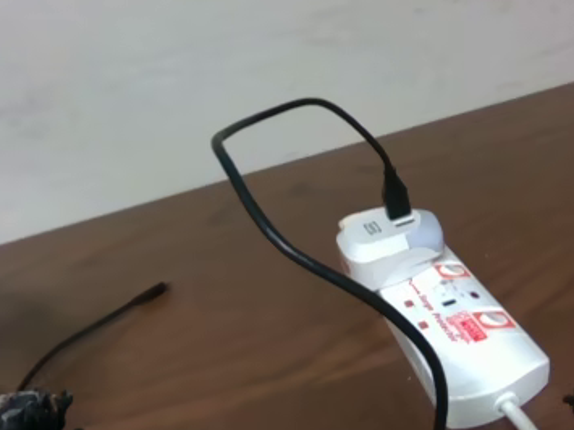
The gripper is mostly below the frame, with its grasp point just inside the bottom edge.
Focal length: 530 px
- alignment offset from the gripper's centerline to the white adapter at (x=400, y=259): Right 61 mm / down 87 mm.
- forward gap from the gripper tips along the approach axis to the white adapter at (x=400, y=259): 233 mm.
